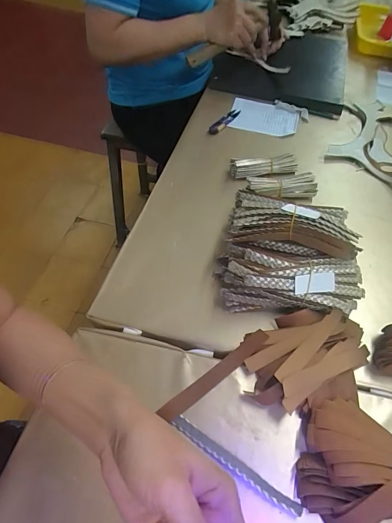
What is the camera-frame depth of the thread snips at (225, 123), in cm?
66.6
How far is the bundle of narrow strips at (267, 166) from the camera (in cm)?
59.4
